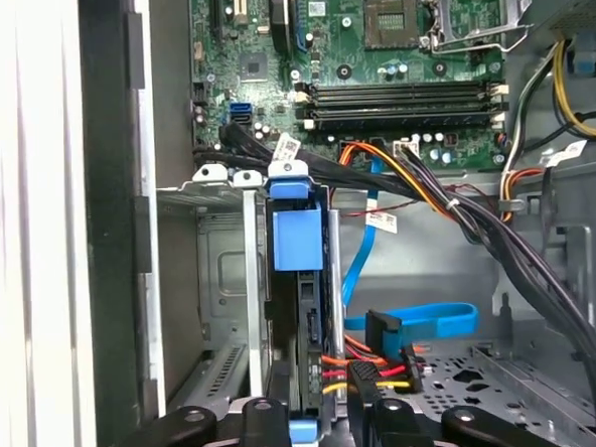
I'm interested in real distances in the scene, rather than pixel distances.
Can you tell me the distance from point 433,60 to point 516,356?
243 mm

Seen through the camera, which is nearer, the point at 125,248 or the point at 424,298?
the point at 125,248

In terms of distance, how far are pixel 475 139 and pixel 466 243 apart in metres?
0.09

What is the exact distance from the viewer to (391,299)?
1.096 ft

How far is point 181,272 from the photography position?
27.3 centimetres

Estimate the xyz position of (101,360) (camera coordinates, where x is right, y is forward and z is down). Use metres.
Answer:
(-0.080, 0.159, 0.056)

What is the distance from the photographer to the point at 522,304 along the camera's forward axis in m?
0.27

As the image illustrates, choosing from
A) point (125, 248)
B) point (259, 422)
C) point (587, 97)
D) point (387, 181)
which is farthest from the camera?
point (587, 97)

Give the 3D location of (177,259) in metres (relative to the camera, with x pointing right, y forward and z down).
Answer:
(-0.080, 0.266, 0.024)

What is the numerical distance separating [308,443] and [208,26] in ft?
0.99

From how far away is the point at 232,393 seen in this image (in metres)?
0.23

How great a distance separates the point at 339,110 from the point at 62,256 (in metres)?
0.26

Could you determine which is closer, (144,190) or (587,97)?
(144,190)

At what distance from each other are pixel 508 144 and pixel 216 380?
0.908ft

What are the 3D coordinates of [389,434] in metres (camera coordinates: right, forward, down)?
(0.022, 0.096, 0.051)

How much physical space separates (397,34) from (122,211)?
0.26m

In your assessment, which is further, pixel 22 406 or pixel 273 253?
pixel 22 406

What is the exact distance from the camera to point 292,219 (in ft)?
0.58

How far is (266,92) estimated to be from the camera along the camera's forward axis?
0.32 metres

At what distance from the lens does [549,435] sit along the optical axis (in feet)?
0.67

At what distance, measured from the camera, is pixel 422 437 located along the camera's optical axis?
0.306ft

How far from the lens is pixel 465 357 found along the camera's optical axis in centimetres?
32.0

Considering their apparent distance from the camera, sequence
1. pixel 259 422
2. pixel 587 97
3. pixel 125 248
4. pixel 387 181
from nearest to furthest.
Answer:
pixel 259 422, pixel 125 248, pixel 387 181, pixel 587 97
